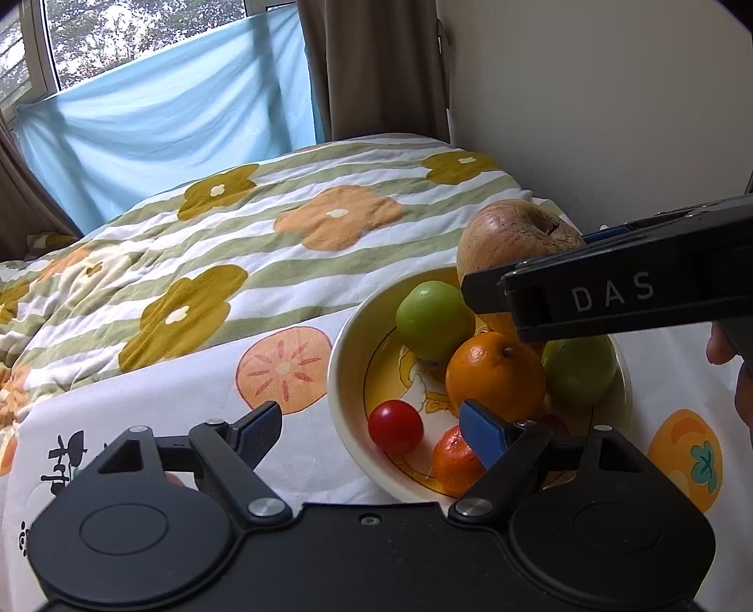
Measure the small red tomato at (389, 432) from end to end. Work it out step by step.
Actual span ≈ 3.0 cm
Edges: (377, 446), (414, 408)
Span in the image = √((414 - 377)² + (446 - 408)²) = 53 px
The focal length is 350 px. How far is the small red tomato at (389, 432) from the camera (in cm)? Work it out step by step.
Depth = focal length × actual span / span in the image = 350 × 3.0 / 53 = 19.8 cm
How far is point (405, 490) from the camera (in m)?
0.16
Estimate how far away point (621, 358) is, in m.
0.19
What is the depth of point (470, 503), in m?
0.06
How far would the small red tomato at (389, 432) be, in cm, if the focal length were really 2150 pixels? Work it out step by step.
Depth = focal length × actual span / span in the image = 2150 × 3.0 / 53 = 121.7 cm
